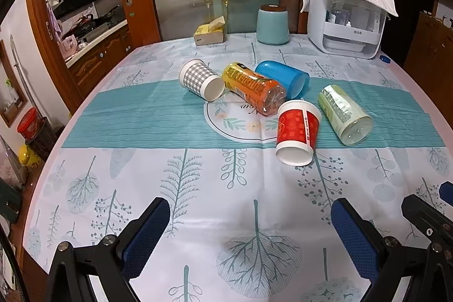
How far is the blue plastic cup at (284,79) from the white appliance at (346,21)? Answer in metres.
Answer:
I'd say 0.377 m.
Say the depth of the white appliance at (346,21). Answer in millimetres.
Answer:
The depth is 455 mm.
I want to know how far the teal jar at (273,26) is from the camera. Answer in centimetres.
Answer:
The teal jar at (273,26) sits about 52.6 cm away.
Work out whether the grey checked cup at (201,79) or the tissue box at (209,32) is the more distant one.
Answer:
the tissue box
